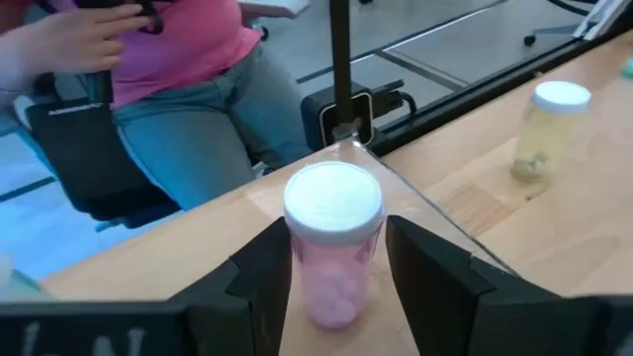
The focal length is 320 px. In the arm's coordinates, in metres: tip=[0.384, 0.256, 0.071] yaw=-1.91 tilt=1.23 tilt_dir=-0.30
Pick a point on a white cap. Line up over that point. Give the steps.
White cap: pixel (333, 203)
Where the gripper would land: (345, 230)
Error right in the picture ~ -0.002 m
Error up in the picture ~ -0.008 m (as if seen from straight overhead; perspective puts the point's pixel above the landing spot)
Picture right, in the arm's axes = (cos(yaw), sin(yaw)) = (cos(-1.91), sin(-1.91)) = (-0.333, -0.943)
Picture up, in the arm's axes = (-sin(yaw), cos(yaw)) = (0.943, -0.333)
Move = error right * picture right + error up * picture up = -0.002 * (-0.333, -0.943) + (-0.008) * (0.943, -0.333) = (-0.007, 0.005) m
Target = tip + move = (0.384, 0.256) + (-0.007, 0.005) = (0.377, 0.261) m
Distance to move = sqrt((-0.007)**2 + 0.005**2) = 0.009 m
Already lined up (within 0.02 m)? 0.009 < 0.02, so yes
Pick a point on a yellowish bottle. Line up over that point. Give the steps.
Yellowish bottle: pixel (544, 129)
Where the gripper would land: (345, 230)
Error right in the picture ~ 0.124 m
Error up in the picture ~ 0.094 m
Picture right, in the arm's axes = (cos(yaw), sin(yaw)) = (cos(-1.91), sin(-1.91)) = (-0.333, -0.943)
Picture up, in the arm's axes = (-sin(yaw), cos(yaw)) = (0.943, -0.333)
Move = error right * picture right + error up * picture up = 0.124 * (-0.333, -0.943) + 0.094 * (0.943, -0.333) = (0.047, -0.148) m
Target = tip + move = (0.384, 0.256) + (0.047, -0.148) = (0.431, 0.108) m
Distance to move = sqrt(0.047**2 + (-0.148)**2) = 0.155 m
Already lined up (within 0.02 m)? 0.155 >= 0.02, so no
